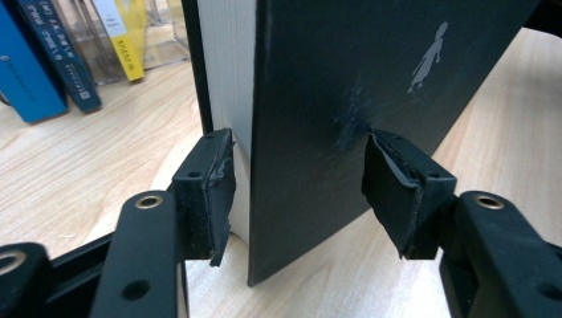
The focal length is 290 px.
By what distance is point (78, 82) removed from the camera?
0.21 m

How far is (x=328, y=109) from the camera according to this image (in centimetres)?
9.3

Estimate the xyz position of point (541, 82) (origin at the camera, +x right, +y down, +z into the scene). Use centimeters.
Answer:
(28.1, -8.3, 30.8)

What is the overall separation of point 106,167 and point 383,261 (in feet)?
0.60

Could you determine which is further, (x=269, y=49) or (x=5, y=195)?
(x=5, y=195)

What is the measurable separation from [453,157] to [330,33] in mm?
189

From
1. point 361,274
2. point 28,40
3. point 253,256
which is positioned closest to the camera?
point 253,256

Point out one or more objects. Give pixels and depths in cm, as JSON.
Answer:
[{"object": "book", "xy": [318, 100], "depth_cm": 8.8}]

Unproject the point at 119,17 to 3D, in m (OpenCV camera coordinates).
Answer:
(-0.124, -0.109, 0.220)

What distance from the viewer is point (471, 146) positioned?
228mm

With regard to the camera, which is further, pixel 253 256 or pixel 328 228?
pixel 328 228

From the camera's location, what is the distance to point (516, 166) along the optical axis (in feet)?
0.71

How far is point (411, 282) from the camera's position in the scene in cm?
15.0

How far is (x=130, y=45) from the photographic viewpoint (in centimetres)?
23.6

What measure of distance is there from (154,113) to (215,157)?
6.84 inches

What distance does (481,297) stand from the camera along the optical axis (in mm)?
53

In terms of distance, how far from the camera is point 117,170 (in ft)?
0.62

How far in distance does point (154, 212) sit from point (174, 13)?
28.0cm
